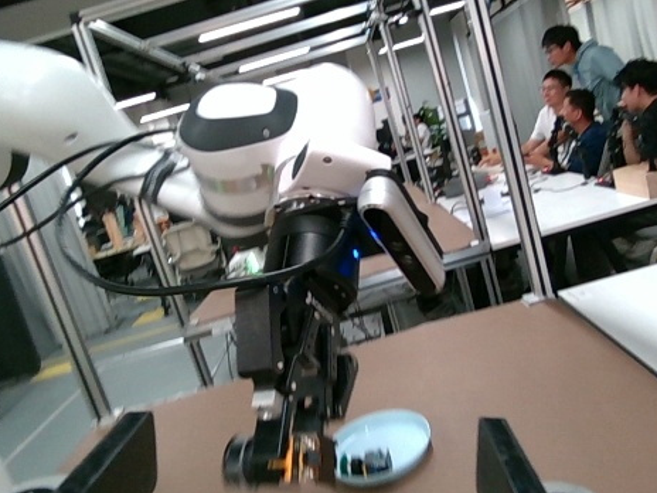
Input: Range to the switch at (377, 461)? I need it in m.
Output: 0.871 m
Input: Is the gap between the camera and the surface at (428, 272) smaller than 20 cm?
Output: no
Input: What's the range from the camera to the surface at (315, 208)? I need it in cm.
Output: 39.5 cm
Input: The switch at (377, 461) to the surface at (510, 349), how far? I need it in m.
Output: 0.418 m
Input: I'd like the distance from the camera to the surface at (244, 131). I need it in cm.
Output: 43.2 cm
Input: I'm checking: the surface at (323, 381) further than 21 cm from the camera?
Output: yes
